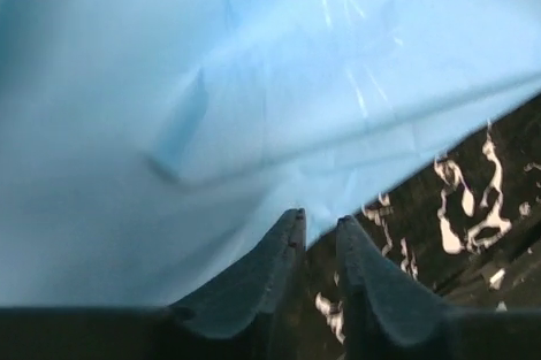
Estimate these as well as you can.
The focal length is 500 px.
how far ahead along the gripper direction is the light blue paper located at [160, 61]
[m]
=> ~0.027 metres
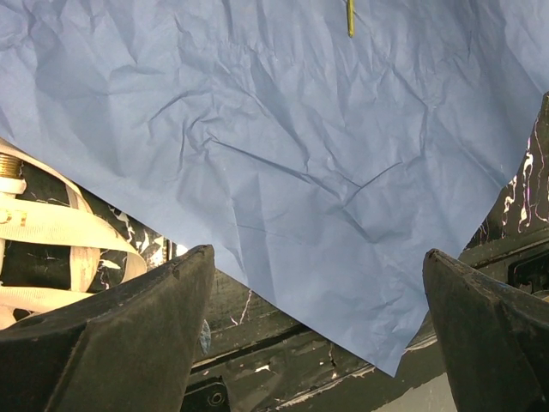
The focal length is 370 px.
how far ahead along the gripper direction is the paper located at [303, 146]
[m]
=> ~0.177 metres
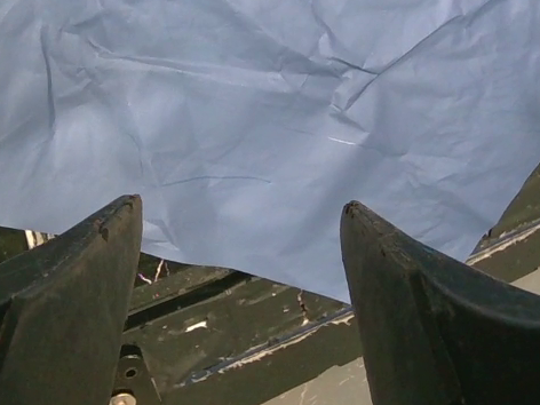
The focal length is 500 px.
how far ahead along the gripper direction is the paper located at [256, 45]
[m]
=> ~0.111 metres
